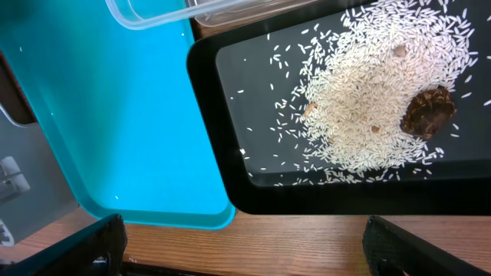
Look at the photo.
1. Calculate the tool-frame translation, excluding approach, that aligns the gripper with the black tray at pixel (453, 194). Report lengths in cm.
18.7 cm right, 6.7 cm down
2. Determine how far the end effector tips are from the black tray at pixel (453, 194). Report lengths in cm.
22.7 cm
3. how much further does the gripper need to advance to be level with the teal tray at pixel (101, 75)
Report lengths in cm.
25.4 cm
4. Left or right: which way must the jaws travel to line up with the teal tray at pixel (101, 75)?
left
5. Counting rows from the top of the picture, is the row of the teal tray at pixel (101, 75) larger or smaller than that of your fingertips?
smaller
